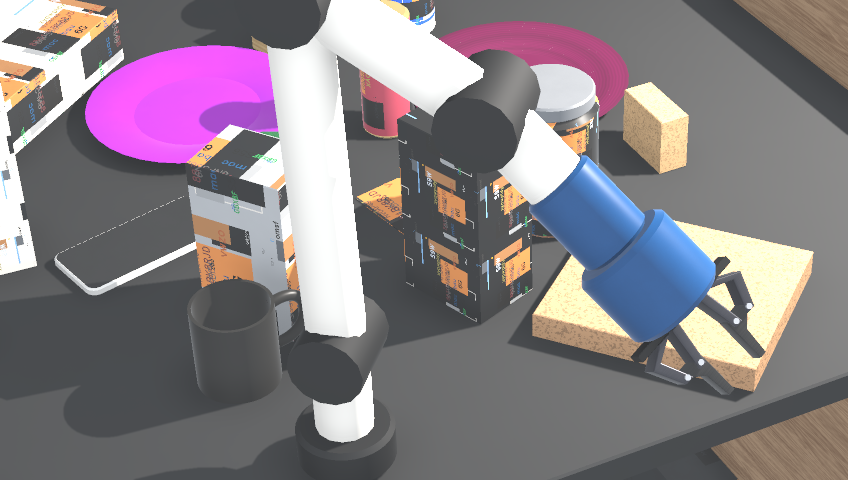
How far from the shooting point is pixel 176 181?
1.865 meters

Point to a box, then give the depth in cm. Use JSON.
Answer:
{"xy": [460, 227], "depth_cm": 161.8}

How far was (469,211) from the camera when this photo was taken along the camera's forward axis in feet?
5.244

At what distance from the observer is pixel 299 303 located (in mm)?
1612

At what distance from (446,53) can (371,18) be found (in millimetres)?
59

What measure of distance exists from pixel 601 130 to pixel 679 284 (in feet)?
2.009

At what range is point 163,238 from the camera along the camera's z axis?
1.773m

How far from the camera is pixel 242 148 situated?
1.612 meters

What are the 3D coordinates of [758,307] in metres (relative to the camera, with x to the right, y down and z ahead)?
(0.288, 0.058, 1.626)

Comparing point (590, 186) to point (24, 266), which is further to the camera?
point (24, 266)

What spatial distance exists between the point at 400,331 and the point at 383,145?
0.300 m

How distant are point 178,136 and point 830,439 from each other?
2.758 ft

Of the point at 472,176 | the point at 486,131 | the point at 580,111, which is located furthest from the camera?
the point at 580,111

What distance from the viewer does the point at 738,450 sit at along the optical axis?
2420mm

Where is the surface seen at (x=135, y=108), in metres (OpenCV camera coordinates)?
(-0.301, -0.137, 1.971)

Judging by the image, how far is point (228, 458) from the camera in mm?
1535

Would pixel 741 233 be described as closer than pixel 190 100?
Yes

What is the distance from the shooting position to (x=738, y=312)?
4.462 feet
